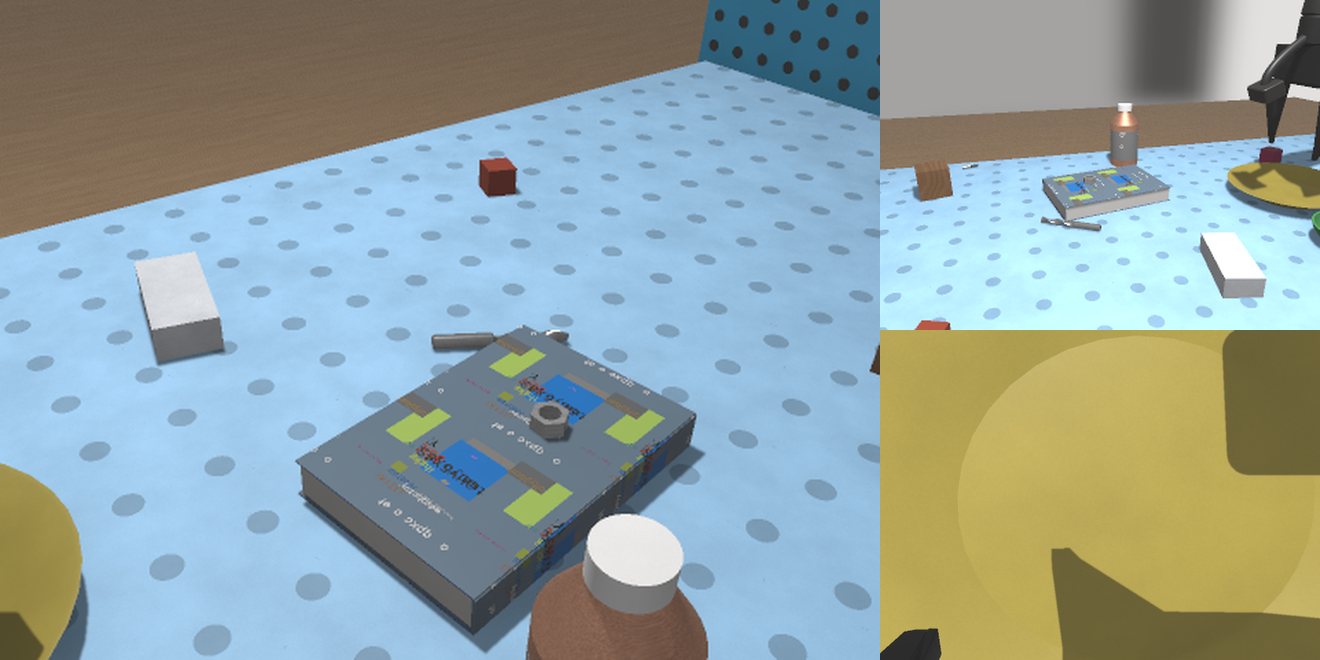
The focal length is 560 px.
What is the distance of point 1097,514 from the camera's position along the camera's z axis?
0.186 m

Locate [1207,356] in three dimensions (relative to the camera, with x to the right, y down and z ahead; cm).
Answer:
(3.2, -4.1, 16.5)

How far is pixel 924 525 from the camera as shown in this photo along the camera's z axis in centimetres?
18.4

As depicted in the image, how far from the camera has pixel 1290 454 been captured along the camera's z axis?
0.580 feet

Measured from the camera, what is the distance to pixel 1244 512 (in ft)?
0.606

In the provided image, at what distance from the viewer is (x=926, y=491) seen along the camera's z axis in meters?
0.180

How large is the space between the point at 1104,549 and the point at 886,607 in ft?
0.248

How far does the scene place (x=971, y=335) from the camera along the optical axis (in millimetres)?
157

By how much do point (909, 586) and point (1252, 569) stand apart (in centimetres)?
11.8

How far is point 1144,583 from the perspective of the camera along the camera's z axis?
0.643ft

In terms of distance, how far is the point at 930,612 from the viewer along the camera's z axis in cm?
19.3

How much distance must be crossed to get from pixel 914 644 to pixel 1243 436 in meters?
0.115

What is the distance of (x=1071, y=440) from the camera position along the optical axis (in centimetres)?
17.6

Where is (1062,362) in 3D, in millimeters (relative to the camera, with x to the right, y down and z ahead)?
(-11, -40, 167)

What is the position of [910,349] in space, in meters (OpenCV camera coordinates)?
(-0.052, -0.040, 0.155)

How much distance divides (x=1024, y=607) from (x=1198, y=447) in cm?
8.5

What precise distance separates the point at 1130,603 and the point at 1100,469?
5.2 cm
